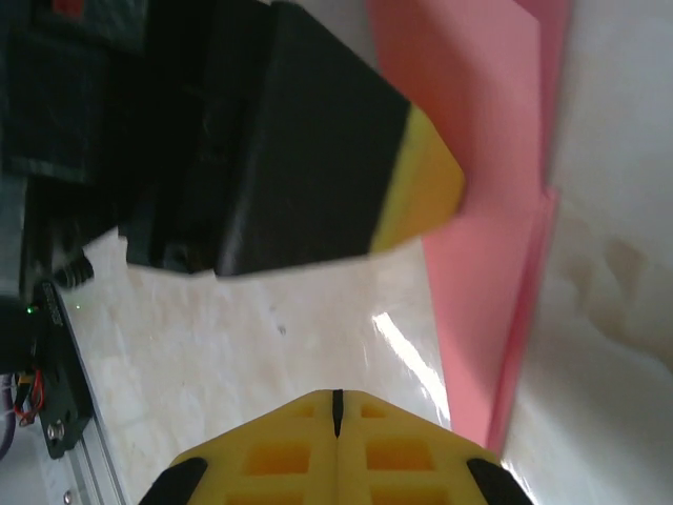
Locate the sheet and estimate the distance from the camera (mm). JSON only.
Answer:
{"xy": [472, 157], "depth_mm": 123}

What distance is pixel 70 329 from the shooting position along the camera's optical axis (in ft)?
1.04

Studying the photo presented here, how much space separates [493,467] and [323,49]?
0.258 ft

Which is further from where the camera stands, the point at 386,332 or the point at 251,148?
the point at 386,332

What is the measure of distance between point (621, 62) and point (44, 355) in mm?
389

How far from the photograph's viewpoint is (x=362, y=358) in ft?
0.48

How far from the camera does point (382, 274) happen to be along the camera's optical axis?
0.467ft

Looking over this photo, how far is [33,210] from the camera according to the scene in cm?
6.3

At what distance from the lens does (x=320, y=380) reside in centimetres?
15.9

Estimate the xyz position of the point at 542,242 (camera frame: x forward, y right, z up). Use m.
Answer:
(0.111, 0.055, 0.004)

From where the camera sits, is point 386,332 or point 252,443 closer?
point 252,443

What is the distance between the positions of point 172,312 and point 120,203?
149mm

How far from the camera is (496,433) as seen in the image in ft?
0.39

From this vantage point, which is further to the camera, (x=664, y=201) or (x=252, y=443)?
(x=664, y=201)

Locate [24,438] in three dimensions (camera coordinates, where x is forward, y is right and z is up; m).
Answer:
(0.374, -0.285, -0.165)

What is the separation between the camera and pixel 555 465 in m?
0.11

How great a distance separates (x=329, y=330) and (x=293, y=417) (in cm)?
7.9

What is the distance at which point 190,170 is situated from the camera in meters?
0.09
